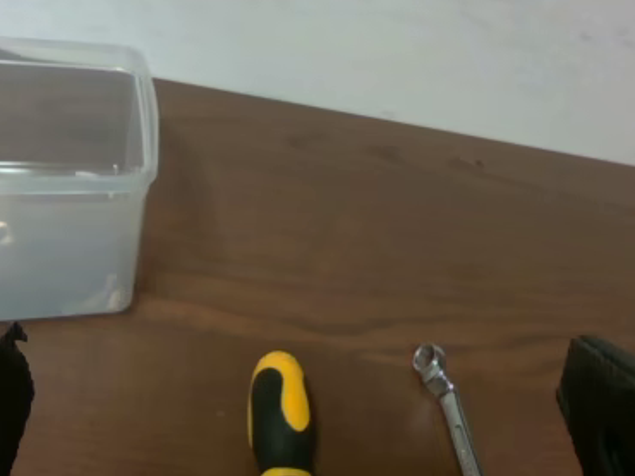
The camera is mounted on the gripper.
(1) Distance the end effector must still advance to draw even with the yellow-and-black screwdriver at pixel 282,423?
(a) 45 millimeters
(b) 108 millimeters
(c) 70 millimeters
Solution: (b) 108 millimeters
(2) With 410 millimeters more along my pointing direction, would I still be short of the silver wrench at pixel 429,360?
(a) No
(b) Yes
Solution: (a) No
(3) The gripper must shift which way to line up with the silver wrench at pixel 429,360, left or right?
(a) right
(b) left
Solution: (a) right
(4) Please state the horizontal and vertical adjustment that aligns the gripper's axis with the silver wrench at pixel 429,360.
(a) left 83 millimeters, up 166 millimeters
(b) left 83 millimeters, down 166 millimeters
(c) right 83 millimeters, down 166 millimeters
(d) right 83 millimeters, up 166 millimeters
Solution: (c) right 83 millimeters, down 166 millimeters
